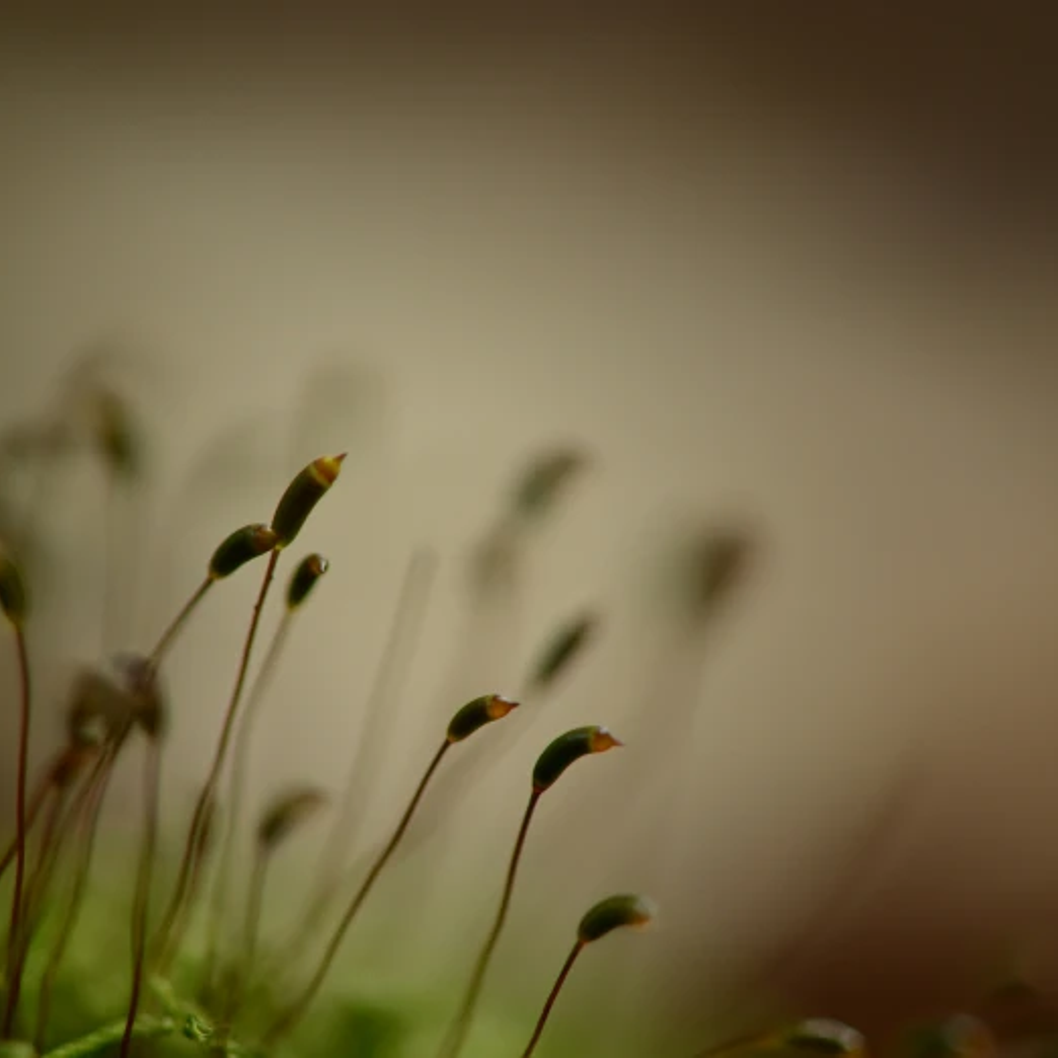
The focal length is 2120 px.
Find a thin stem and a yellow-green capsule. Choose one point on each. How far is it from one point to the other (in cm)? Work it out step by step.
Thin stem: at (19, 821), depth ≈ 5.0 cm
Yellow-green capsule: at (821, 1038), depth ≈ 4.8 cm
Gap in the image plane ≈ 1.9 cm
Depth gap = 5.0 - 4.8 = 0.2 cm
Straight-line distance = sqrt(gap in the image plane^2 + depth gap^2) = sqrt(1.9^2 + 0.2^2) = 1.9 cm
